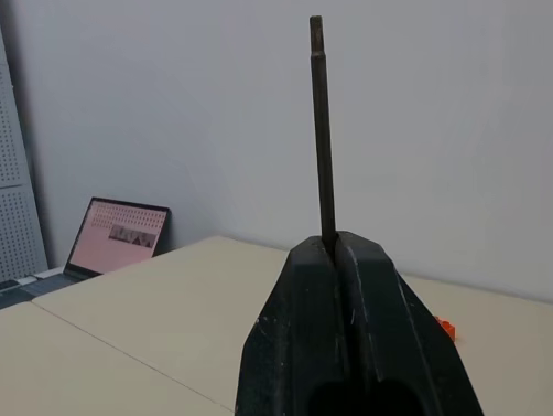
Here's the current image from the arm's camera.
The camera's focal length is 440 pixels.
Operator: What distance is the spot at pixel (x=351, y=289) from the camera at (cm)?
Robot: 7.5 cm
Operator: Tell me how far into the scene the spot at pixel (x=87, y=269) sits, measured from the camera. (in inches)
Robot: 45.2 in
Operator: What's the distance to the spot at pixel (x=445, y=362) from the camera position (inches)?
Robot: 2.4 in
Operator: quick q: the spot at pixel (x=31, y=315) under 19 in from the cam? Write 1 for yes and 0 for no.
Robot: 0
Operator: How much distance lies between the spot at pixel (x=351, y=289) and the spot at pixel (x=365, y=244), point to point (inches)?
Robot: 0.6 in
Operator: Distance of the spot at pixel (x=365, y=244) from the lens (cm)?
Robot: 8.6 cm
